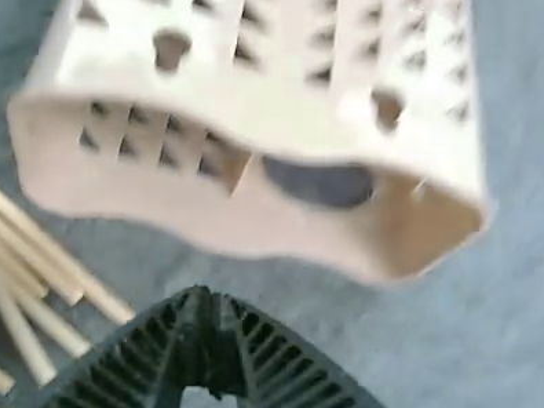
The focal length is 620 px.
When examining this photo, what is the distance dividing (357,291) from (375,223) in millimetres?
30

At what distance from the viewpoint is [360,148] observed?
175mm

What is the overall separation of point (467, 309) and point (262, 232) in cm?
8.7

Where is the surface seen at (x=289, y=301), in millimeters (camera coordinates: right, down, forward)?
(7, 36, 229)

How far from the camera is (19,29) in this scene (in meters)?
0.25

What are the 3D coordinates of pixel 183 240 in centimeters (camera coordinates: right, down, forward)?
(-3.3, 1.3, 22.8)

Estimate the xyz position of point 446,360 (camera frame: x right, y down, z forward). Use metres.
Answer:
(0.065, 0.058, 0.235)

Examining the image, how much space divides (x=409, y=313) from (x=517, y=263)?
0.188ft

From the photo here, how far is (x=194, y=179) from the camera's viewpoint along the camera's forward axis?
0.23m

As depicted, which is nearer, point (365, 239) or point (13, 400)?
point (13, 400)

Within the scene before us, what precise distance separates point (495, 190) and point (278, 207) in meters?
0.10

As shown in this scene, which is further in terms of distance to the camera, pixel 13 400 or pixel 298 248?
pixel 298 248

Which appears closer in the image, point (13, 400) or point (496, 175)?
point (13, 400)

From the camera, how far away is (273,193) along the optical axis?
245mm

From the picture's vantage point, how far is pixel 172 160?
0.770 feet

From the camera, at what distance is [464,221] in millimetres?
202

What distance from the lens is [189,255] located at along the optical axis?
8.90 inches

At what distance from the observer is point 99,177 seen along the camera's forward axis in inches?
8.91

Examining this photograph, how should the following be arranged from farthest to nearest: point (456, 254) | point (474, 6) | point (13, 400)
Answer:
point (474, 6)
point (456, 254)
point (13, 400)

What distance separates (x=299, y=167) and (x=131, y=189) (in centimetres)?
6.9

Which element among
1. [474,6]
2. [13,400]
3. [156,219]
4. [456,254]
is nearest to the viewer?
[13,400]

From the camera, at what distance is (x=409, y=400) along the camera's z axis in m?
0.23

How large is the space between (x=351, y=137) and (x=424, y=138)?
0.02 meters
